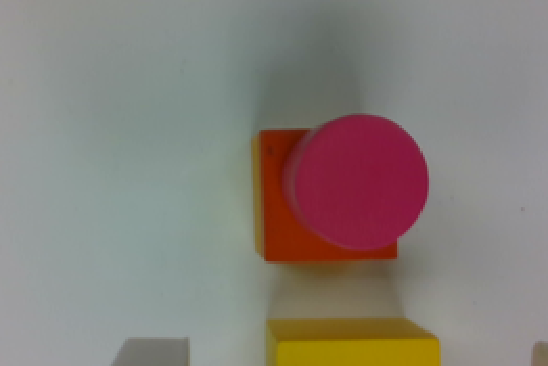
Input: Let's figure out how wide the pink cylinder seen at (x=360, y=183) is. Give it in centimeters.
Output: 3.6cm.
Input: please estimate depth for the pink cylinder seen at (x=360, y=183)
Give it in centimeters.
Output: 16.6cm.
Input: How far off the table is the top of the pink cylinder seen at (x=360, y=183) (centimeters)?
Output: 5.5cm.
